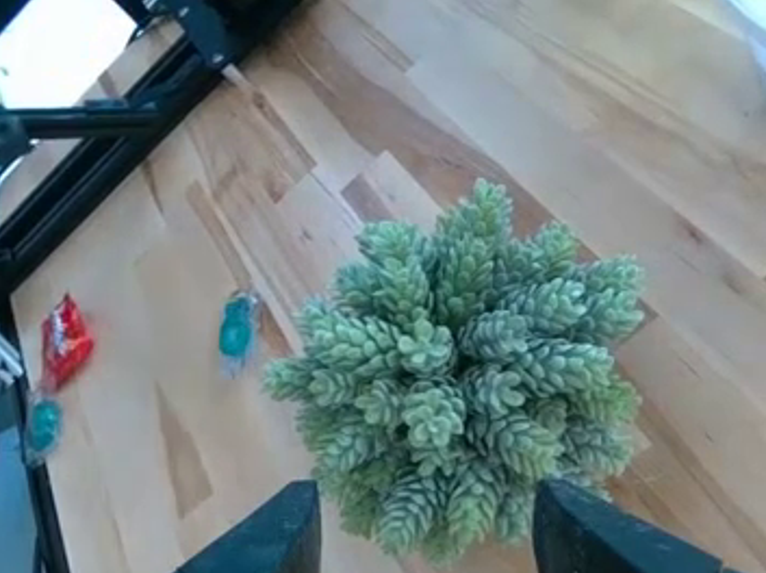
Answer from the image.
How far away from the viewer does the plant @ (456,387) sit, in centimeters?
25.2
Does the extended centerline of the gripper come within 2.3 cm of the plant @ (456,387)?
no
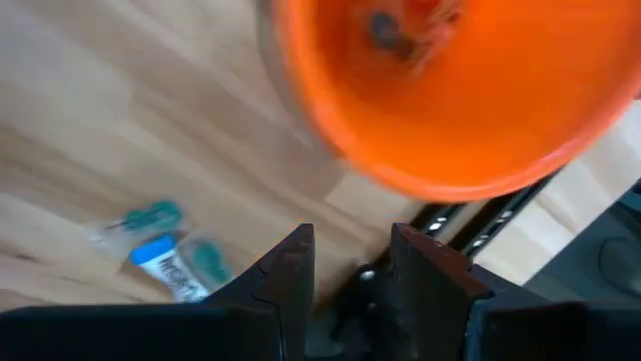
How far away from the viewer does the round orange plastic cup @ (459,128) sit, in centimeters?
19.2
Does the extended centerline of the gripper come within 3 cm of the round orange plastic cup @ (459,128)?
no
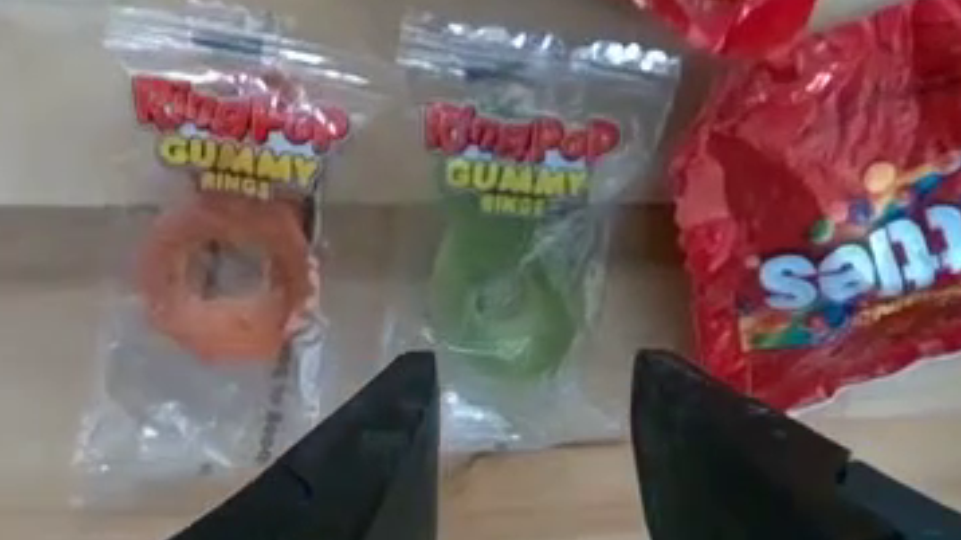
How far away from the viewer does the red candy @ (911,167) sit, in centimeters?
13.7
